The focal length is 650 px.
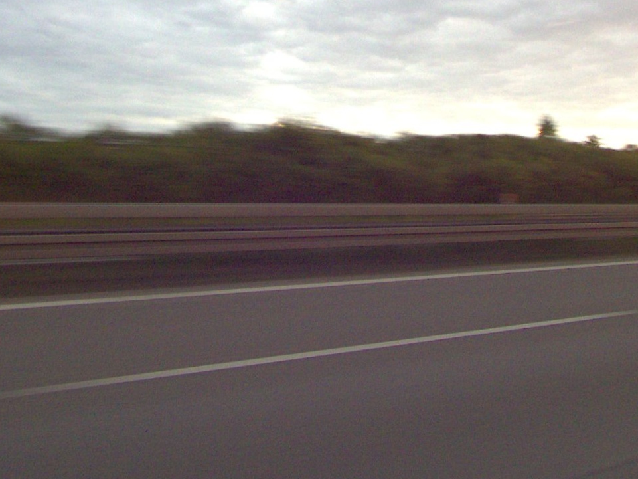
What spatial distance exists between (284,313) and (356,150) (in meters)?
40.1

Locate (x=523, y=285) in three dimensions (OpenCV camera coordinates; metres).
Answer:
(3.23, 0.69, 10.42)

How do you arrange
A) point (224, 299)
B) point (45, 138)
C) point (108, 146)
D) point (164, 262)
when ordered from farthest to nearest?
point (108, 146)
point (45, 138)
point (164, 262)
point (224, 299)

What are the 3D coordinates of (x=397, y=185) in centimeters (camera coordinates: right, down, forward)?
(567, -374, 4714)

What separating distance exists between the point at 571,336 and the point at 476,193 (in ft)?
148

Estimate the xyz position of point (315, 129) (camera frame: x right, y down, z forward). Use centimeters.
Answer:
(-21, -750, 4612)

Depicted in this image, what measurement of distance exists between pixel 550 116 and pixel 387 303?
66655mm

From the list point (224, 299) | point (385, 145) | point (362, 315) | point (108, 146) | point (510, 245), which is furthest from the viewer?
point (385, 145)

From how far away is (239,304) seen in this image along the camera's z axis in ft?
27.5

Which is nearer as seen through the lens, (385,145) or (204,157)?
(204,157)

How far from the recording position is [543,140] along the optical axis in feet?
211

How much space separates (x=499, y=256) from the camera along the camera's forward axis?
14.3m

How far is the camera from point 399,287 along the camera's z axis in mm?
10181

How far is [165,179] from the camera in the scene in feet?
123

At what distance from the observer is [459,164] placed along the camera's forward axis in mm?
53479

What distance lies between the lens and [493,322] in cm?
751

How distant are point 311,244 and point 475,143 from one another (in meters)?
50.6

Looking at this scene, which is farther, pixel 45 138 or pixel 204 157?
pixel 204 157

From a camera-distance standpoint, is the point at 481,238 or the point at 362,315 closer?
the point at 362,315

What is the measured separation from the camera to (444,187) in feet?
160

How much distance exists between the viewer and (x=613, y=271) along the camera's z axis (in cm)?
1262

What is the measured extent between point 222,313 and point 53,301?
234 cm

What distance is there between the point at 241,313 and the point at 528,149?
193 feet
